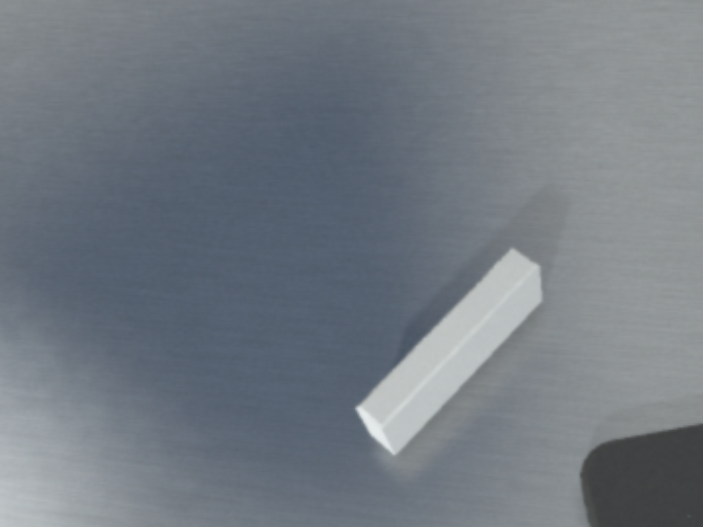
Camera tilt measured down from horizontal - 57 deg
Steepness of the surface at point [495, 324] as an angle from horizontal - 89 deg
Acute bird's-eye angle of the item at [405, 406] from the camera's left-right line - 44 deg
